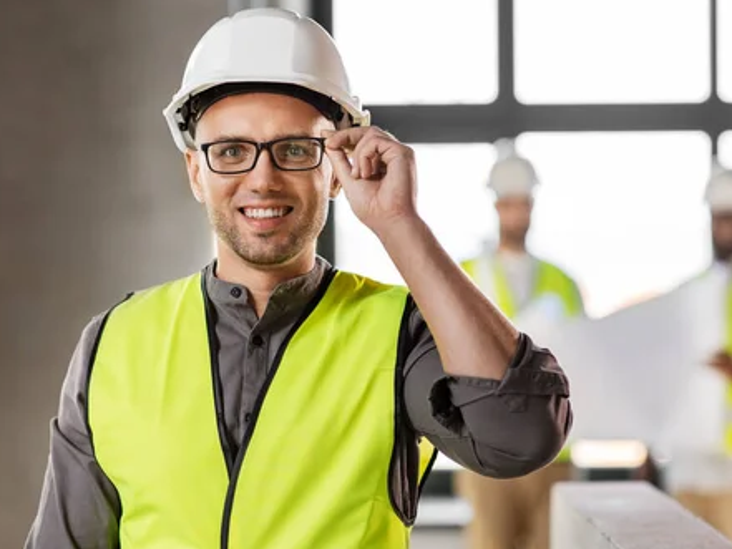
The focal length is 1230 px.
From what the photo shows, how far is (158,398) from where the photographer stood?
4.74 ft

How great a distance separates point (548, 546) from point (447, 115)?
1851mm

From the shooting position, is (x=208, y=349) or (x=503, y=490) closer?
(x=208, y=349)

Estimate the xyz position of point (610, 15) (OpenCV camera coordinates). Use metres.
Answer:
(0.99, -1.05, 4.96)

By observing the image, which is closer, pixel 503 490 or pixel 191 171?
pixel 191 171

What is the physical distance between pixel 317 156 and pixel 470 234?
3622 millimetres

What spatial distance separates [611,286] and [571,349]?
1.00 metres

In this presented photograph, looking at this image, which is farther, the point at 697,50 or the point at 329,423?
the point at 697,50

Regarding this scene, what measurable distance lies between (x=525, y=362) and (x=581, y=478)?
3789 mm

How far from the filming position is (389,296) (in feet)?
4.98

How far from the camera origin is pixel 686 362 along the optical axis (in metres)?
4.04

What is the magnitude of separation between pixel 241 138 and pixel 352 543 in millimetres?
486

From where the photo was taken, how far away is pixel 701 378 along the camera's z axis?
4.02 m

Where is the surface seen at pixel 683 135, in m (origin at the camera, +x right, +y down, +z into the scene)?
(1.29, -0.57, 4.96)

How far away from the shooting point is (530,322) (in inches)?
163

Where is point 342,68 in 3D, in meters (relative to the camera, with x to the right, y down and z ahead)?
(-0.03, -0.27, 1.60)

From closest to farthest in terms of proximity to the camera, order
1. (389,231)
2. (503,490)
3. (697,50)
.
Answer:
(389,231)
(503,490)
(697,50)

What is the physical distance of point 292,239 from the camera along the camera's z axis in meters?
1.46

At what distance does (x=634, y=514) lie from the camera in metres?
2.13

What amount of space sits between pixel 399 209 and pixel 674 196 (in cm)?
384

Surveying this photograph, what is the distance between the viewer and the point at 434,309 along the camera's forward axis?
133 cm

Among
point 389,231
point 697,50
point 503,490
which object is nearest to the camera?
point 389,231

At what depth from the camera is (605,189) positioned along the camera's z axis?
498cm
